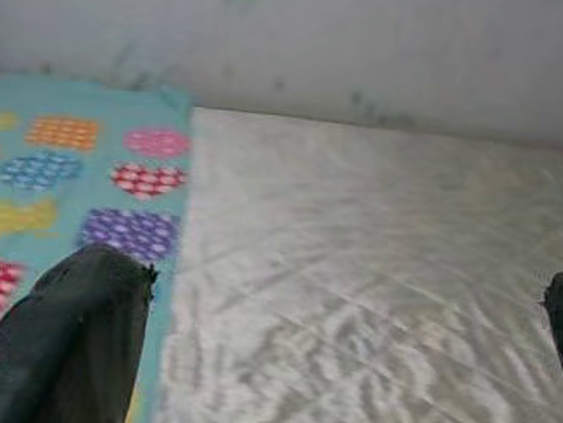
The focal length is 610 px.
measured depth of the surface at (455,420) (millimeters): 638
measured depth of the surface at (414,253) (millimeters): 946
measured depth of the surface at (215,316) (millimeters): 744
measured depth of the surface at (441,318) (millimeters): 802
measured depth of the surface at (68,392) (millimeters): 68
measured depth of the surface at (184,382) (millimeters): 639
